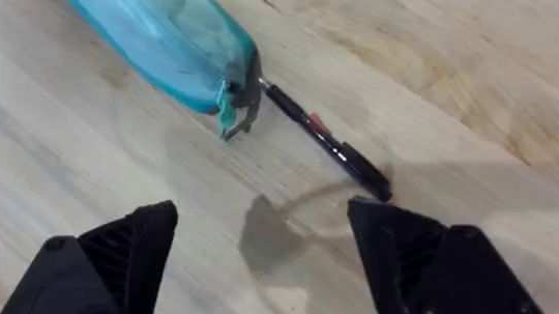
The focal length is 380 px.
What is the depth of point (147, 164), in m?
0.346
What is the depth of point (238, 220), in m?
0.323
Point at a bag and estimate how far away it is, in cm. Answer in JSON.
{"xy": [178, 37], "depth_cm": 25.4}
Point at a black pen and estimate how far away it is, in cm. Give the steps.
Pixel: (344, 153)
Endpoints: (260, 76), (391, 197)
Span in the image = √((391 - 260)² + (197 - 76)²) = 178 px
True span ≈ 14.1 cm
Depth = focal length · true span / span in the image = 380 · 14.1 / 178 = 30.1 cm
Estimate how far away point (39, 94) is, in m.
0.378
